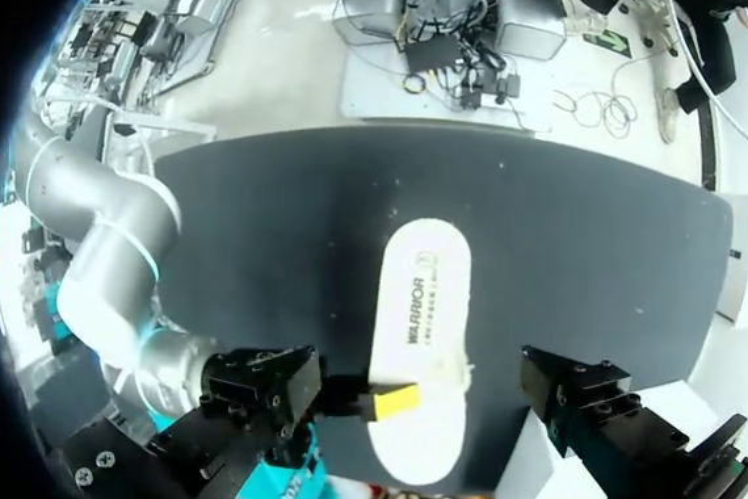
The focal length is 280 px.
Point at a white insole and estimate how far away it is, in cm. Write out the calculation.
Location: (425, 273)
Edge pixels: (372, 351), (465, 353)
Span in the image = √((465 − 372)² + (353 − 351)²) = 93 px
True span ≈ 7.1 cm
Depth = focal length × true span / span in the image = 280 × 7.1 / 93 = 21.4 cm
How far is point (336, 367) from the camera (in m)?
0.386
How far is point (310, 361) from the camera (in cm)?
9.1
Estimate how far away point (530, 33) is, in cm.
64.7
